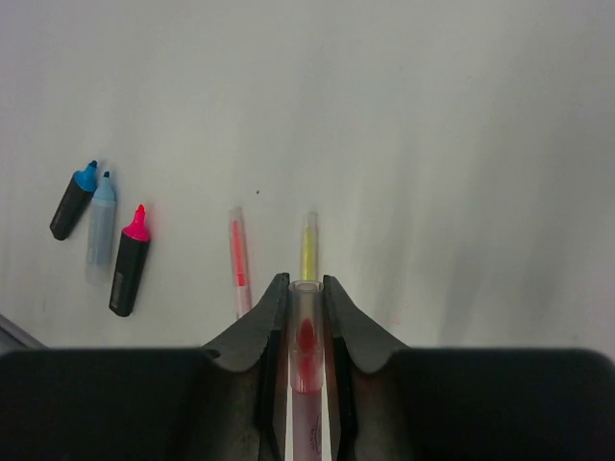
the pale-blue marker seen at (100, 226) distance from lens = 334 mm
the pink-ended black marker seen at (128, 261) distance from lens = 309 mm
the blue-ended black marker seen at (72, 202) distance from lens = 352 mm
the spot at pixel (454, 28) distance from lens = 193 mm
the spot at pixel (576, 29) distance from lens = 167 mm
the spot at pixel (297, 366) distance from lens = 137 mm
